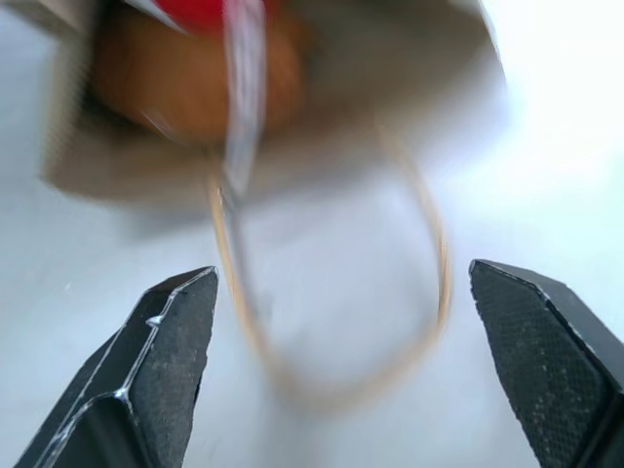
Please tell me the depth of the spot at (x=495, y=104) as seen from the camera. (in mm) Looks like 180 mm.
Depth reading at the spot at (x=281, y=351) in mm? Roughly 127 mm.
Would you say the spot at (x=345, y=324) is behind the spot at (x=555, y=378), depth-wise, from the camera's view? yes
How far off is the spot at (x=484, y=136) from whoever took this picture in mm? It's about 172 mm away.
Please compute the straight-line distance between the spot at (x=281, y=351) and the spot at (x=555, y=378). (in mm) Around 80 mm, point to point.
What's the depth of the spot at (x=537, y=438) in this frame in mm? It's about 72 mm away.
